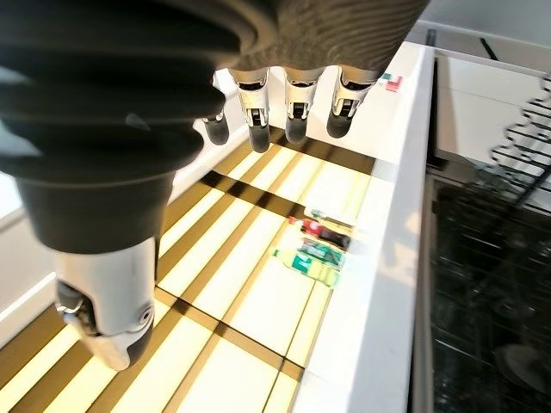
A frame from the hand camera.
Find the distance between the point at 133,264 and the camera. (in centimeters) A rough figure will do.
6 centimeters.
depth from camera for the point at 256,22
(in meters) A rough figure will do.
0.07 meters, roughly.
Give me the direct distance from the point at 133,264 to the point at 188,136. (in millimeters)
Close to 32 millimeters.
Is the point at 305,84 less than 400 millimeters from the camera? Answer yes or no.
yes
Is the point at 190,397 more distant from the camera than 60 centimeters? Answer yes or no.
yes
